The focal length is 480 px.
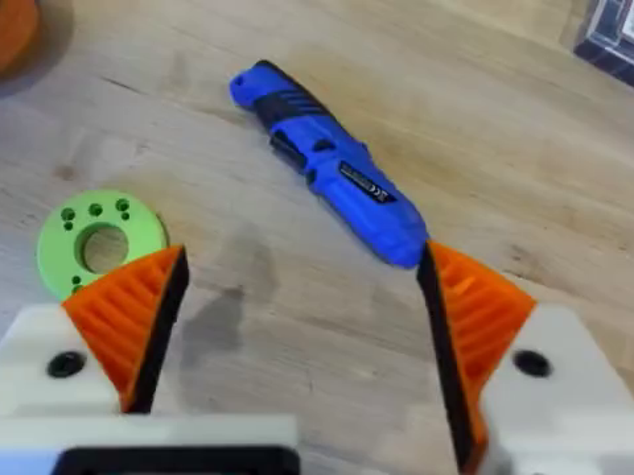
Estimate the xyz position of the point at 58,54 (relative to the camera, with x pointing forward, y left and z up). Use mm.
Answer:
(385, 213, 151)

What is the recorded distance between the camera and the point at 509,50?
18.30 inches

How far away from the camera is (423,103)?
0.44m

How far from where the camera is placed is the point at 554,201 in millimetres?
442

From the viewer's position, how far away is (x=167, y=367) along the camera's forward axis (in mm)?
355

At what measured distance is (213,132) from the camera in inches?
15.60

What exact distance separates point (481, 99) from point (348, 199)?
18.1cm

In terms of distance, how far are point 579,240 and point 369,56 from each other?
0.25 m

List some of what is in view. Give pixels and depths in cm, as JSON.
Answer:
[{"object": "screwdriver", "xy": [326, 166], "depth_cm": 36.7}]

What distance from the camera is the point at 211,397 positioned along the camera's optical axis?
0.36m

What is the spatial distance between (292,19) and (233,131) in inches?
4.80

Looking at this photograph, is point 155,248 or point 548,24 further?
point 548,24

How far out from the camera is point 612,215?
1.477 feet

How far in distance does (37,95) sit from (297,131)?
0.695 feet

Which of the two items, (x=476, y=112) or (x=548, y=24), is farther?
(x=548, y=24)

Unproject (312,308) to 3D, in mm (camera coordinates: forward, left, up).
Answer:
(384, 4, -56)

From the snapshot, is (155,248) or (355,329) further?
(355,329)

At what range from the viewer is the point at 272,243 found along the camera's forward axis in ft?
1.27
